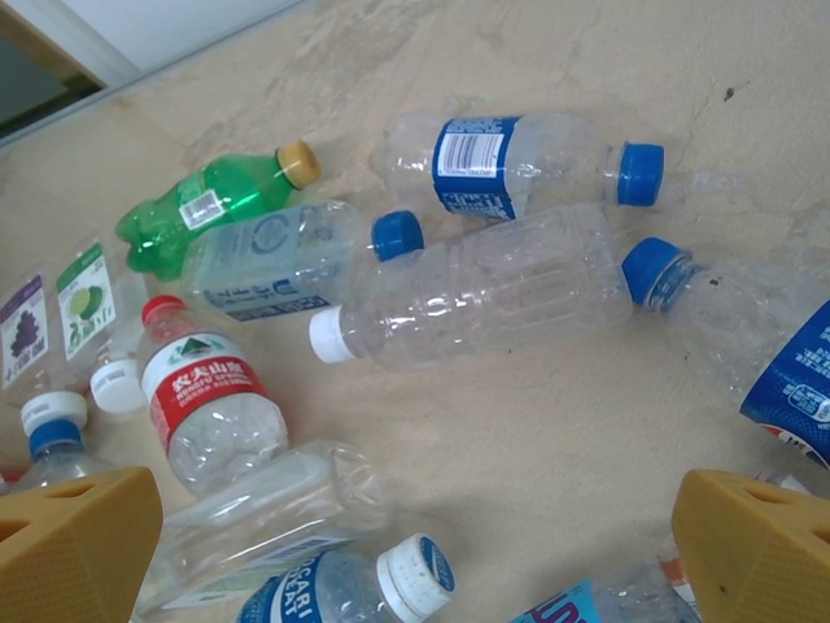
Prompt: Would the camera flash's light be weaker by the time it reached the green bottle at (235, 188) than at the blue-labelled bottle at (747, 318)?
Response: yes

Prompt: To give the green bottle at (235, 188) more sideways clearance from the blue-labelled bottle at (747, 318), which way should the green bottle at (235, 188) be slid in the image, right or left?
Response: left

Prompt: Splitting the photo into two halves along a vertical line through the gripper, is the green bottle at (235, 188) found in the right or left part?
Response: left

Prompt: If this picture were rotated 180 degrees, would the white cap at (416, 578) end up to the right or left of the blue-labelled bottle at (747, 318)?
Response: right

Prompt: Does `assert z(the yellow cap at (298, 161)) <= z(the white cap at (416, 578))` pass, with z the distance along the camera's optical axis?
Response: no

